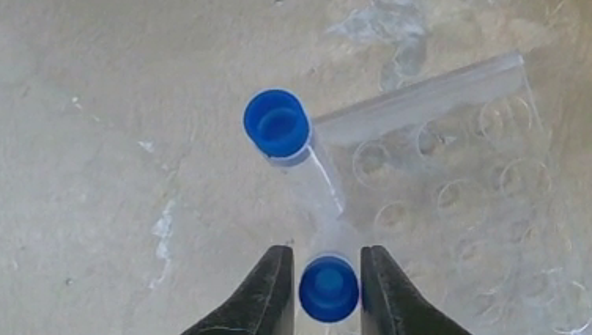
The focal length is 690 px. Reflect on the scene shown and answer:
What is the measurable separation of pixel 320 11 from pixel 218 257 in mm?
88

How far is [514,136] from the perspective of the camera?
8.77 inches

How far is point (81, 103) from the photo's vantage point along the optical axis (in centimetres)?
23.0

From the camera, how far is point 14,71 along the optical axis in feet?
0.759

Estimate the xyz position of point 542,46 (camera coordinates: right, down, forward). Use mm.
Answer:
(81, -40, 222)

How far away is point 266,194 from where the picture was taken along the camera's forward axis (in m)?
0.228

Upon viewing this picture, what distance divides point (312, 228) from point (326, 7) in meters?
0.073

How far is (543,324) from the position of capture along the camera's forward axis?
0.223m

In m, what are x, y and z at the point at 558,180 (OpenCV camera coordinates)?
(0.087, 0.004, 0.222)

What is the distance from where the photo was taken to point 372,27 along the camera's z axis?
0.737ft

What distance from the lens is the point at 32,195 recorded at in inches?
9.14

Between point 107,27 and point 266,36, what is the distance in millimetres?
52

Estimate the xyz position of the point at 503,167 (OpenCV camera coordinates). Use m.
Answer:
(0.069, 0.000, 0.223)

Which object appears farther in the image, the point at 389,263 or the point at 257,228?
the point at 257,228

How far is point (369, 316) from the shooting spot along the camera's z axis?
0.120 m

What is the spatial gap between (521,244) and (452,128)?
0.148 ft

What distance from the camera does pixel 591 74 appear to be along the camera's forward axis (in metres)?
0.221

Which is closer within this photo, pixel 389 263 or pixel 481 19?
pixel 389 263

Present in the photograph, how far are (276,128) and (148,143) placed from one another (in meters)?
0.096

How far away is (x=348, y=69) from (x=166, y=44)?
0.198 feet
